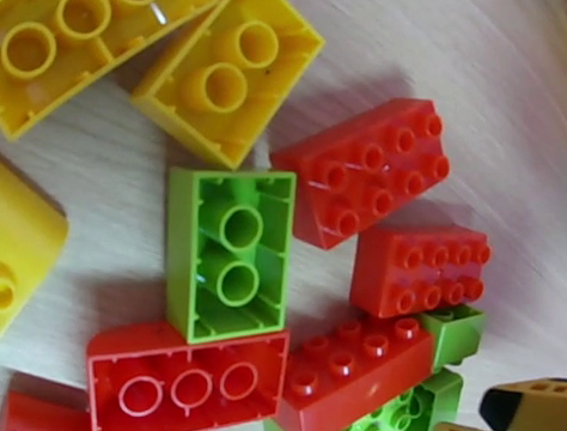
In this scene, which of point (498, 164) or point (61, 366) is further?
point (498, 164)

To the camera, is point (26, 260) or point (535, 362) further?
point (535, 362)

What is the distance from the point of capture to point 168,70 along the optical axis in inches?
4.65

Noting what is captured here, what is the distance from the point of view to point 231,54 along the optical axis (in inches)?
5.07

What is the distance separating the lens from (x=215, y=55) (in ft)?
0.42

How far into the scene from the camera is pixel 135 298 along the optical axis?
149 mm

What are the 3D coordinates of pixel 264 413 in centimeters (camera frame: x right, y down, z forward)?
(-0.5, 6.4, 15.6)

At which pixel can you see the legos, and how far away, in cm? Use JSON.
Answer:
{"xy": [188, 383], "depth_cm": 14.5}

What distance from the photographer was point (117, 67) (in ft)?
0.44

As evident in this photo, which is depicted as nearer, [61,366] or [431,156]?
[61,366]

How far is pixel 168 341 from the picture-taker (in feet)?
0.45

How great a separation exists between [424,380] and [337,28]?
0.14 metres

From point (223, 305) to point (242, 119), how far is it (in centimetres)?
5.5

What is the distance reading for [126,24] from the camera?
115mm

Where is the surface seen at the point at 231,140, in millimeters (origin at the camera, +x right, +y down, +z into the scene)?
(-14, -20, 134)

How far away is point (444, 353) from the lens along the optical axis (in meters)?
0.19

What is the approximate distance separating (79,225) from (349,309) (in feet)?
0.36
